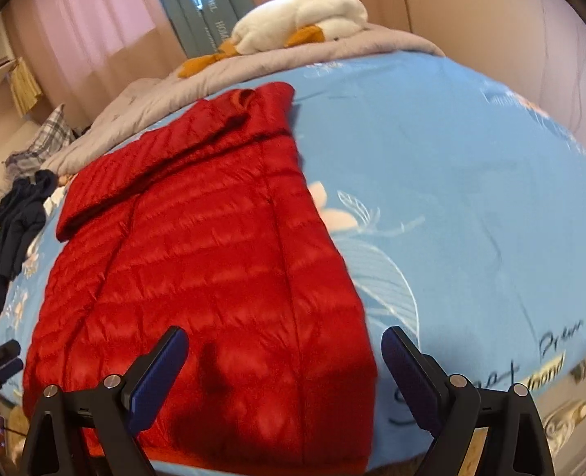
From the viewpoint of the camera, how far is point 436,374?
67mm

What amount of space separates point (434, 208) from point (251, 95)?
10.59 inches

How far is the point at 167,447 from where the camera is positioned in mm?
88

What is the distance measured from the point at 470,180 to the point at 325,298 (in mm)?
175

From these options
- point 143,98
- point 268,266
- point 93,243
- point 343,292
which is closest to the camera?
point 343,292

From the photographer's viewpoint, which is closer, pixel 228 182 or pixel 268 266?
pixel 268 266

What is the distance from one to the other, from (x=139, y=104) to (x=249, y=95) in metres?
0.78

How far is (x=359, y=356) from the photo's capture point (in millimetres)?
112

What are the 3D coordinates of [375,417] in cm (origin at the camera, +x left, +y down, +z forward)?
(-4.2, 8.8, 9.8)

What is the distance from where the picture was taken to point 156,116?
0.65 m

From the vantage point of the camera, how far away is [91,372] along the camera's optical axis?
0.360ft

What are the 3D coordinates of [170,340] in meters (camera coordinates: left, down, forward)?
(0.051, 0.042, 0.090)

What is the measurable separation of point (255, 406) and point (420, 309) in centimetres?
10.5

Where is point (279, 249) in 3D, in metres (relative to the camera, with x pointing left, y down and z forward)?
(0.009, 0.008, 0.169)

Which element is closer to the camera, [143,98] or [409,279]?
[409,279]

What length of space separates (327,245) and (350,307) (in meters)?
0.05

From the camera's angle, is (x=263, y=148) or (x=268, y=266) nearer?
(x=268, y=266)

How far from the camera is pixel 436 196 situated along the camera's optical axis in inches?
7.18

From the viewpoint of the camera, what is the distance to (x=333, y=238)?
0.589 ft

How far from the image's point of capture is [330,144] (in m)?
0.27

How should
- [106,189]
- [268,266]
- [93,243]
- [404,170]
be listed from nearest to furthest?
[268,266] → [404,170] → [93,243] → [106,189]

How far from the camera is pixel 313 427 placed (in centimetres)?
8.9

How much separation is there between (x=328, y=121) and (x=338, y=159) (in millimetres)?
99
